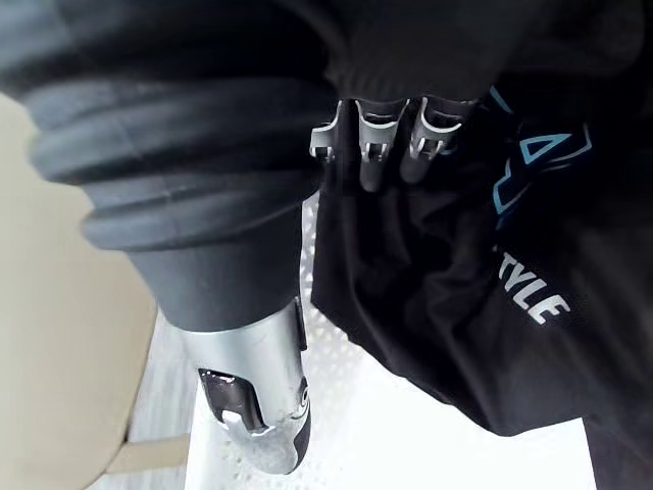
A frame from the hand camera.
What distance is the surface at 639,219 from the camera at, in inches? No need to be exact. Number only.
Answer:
5
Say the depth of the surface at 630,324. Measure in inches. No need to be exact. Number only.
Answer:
5
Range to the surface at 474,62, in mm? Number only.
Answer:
75
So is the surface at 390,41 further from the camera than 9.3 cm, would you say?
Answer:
no
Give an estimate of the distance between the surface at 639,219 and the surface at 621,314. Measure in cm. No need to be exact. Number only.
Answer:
4
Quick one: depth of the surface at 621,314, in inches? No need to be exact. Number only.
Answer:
5
